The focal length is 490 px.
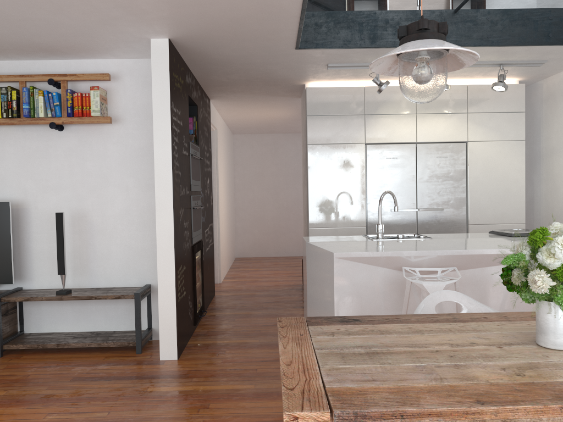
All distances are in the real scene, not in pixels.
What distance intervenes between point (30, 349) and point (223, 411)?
86.7 inches

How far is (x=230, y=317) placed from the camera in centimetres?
512

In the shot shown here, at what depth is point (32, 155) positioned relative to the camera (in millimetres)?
4304

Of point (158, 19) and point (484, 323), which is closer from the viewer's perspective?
point (484, 323)

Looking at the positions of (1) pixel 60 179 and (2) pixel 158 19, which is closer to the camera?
(2) pixel 158 19

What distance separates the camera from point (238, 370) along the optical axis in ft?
11.8

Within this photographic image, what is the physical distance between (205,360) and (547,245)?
111 inches

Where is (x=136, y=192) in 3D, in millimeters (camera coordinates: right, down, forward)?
(-1292, -164, 4331)

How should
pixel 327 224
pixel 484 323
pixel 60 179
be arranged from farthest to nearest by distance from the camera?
pixel 327 224
pixel 60 179
pixel 484 323

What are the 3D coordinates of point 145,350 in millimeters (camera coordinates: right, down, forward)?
(-1140, 1172, 4100)

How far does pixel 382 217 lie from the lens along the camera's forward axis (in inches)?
211

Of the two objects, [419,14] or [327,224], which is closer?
[419,14]

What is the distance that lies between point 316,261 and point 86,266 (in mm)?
2108

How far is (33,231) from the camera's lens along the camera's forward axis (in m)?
4.33

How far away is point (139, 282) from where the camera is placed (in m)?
4.36

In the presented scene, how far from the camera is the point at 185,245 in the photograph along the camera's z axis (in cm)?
424

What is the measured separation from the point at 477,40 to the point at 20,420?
4317mm

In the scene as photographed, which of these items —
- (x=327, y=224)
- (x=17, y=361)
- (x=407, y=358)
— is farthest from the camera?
(x=327, y=224)

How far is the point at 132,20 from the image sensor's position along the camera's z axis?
3343 mm

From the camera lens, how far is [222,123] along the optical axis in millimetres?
7859

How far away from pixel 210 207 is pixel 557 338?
4.71 meters

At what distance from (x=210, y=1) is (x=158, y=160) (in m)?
1.28

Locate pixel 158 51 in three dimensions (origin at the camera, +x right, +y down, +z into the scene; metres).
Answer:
(-0.95, -1.23, 3.76)
